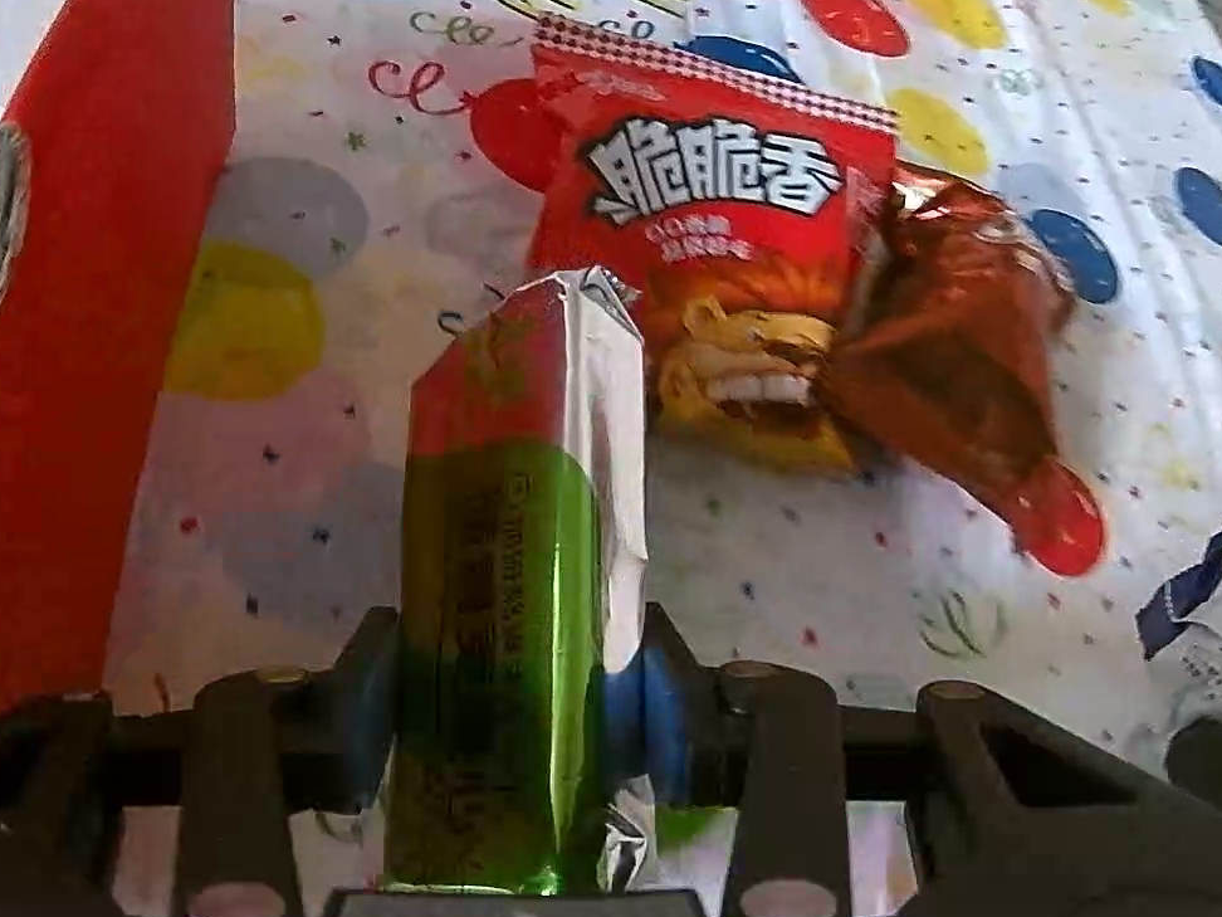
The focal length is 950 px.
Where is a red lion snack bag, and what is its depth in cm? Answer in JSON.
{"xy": [729, 193], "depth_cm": 20.8}
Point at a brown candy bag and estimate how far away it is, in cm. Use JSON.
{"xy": [939, 375], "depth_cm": 19.8}
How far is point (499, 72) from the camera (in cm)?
25.6
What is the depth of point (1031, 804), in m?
0.076
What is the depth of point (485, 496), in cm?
12.9
